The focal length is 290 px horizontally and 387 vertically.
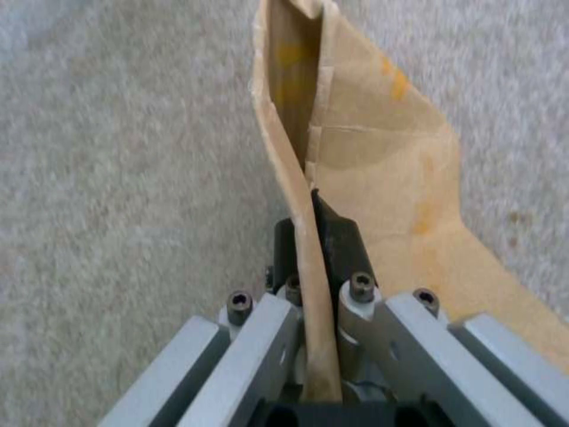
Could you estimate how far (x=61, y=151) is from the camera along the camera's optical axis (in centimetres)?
19.7

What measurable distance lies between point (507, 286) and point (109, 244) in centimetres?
20.9

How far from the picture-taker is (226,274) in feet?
0.504

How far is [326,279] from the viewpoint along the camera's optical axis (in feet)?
0.335

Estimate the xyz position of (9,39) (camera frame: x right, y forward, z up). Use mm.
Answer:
(-228, 238, 108)

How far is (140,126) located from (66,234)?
0.222ft

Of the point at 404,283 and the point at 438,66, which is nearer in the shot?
the point at 404,283

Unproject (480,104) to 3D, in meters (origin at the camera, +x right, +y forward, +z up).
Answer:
(0.108, 0.159, 0.045)

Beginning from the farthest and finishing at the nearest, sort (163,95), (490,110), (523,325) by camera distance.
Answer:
(163,95) > (490,110) > (523,325)

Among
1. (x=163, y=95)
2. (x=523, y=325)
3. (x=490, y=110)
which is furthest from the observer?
(x=163, y=95)

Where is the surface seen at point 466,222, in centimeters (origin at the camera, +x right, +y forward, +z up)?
(8.9, 14.1, -0.3)

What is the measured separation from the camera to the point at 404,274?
138 mm

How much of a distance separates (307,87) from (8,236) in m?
0.202

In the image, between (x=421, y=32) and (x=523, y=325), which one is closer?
(x=523, y=325)

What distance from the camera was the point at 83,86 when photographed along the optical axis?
21.1cm

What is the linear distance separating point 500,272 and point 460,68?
91 millimetres

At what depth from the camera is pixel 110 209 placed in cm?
17.7

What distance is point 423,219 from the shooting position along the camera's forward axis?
14.3 cm

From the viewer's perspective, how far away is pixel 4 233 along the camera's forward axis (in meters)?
0.185

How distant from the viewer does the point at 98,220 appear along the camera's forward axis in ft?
0.578

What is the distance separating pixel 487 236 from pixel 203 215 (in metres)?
0.148

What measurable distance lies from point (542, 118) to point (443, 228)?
0.238 ft
